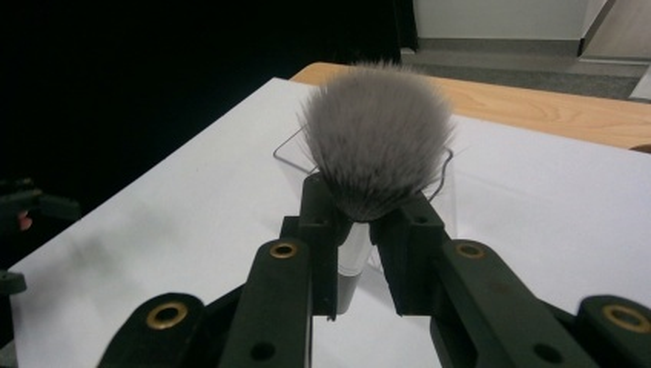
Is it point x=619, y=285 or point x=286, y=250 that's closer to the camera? point x=286, y=250
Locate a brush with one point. x=376, y=151
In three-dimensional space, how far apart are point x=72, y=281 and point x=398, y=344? 38.5 centimetres
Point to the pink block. I can't spot any pink block.
